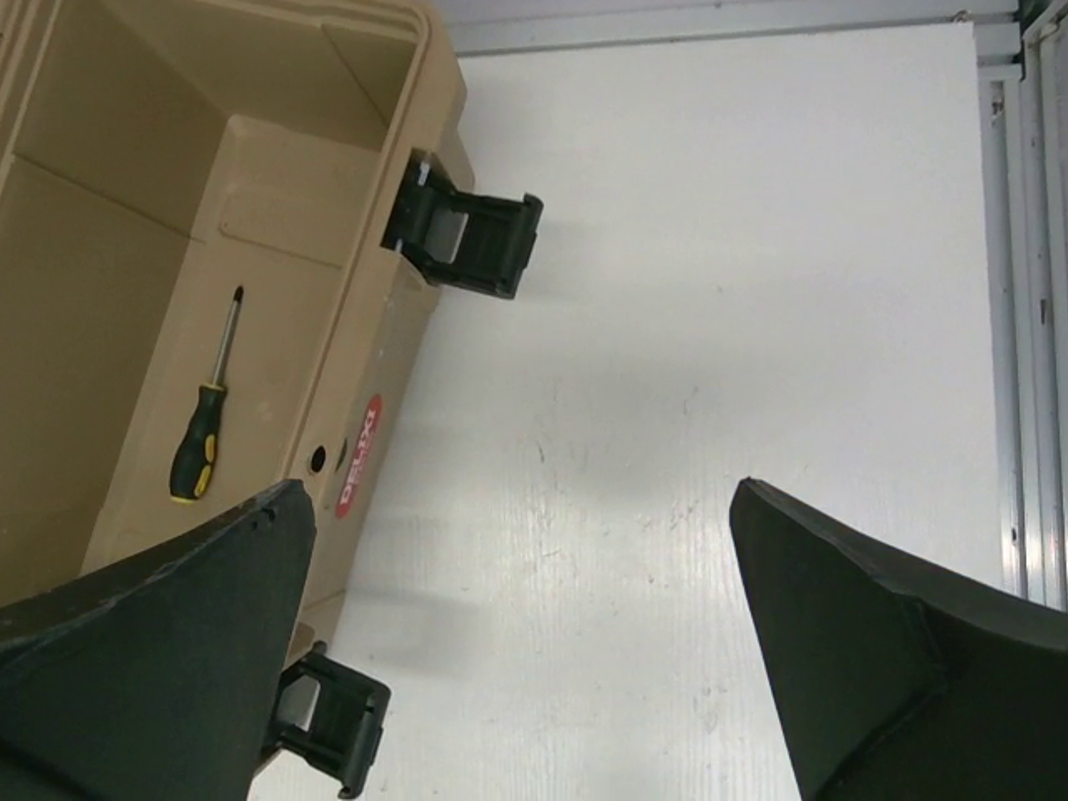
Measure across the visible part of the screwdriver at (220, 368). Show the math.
Physical size ~ 15.8 cm
Opposite edges: (182, 503), (243, 290)
Size in the image = sqrt((243 - 182)**2 + (503 - 290)**2) = 222 px
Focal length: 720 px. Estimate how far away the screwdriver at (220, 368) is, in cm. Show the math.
Depth = focal length * physical size / size in the image = 720 * 15.8 / 222 = 51.2 cm
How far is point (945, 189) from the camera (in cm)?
46.8
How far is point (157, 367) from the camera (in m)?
0.522
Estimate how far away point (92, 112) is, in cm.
41.7
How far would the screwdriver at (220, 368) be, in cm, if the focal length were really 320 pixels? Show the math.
Depth = focal length * physical size / size in the image = 320 * 15.8 / 222 = 22.8 cm
